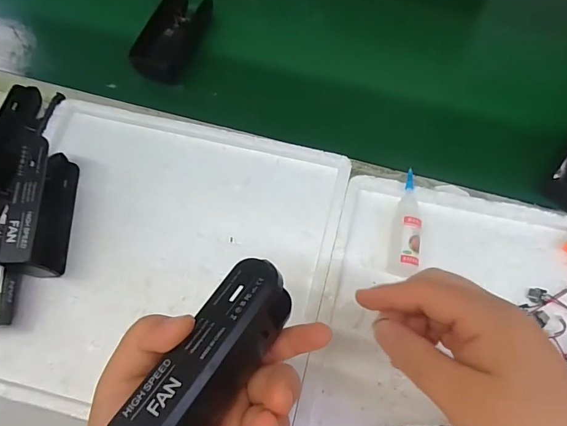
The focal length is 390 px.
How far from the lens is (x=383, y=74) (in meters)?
0.49

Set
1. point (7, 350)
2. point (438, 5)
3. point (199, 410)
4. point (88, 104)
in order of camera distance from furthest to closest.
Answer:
point (438, 5), point (88, 104), point (7, 350), point (199, 410)

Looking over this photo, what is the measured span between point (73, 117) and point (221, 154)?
14.4 cm

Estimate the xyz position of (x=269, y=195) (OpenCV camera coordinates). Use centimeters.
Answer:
(-1.1, -1.4, 34.9)

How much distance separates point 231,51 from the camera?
0.46 m

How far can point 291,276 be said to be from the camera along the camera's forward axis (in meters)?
0.31

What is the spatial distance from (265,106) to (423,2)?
216 millimetres

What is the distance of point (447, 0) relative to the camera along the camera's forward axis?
46.9 centimetres

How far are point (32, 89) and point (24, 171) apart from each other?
12.0 cm

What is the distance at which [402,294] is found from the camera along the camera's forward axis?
0.21m

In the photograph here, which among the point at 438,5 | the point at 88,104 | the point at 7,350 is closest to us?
the point at 7,350

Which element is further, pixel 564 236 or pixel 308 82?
pixel 308 82

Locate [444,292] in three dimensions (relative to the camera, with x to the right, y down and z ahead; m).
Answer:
(0.085, 0.042, 0.199)

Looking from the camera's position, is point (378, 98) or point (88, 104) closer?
point (88, 104)

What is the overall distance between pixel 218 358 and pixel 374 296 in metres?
0.09

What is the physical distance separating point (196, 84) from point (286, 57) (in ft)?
0.36

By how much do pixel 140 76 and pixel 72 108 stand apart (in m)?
0.08

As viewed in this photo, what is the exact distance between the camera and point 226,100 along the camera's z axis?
45.6 centimetres

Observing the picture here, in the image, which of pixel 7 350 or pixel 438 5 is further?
pixel 438 5

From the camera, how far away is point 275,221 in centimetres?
33.7

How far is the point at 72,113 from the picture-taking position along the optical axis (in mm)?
389

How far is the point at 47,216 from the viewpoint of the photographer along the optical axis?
0.32 meters

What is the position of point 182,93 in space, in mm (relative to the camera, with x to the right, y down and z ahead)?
(-105, -124, 434)
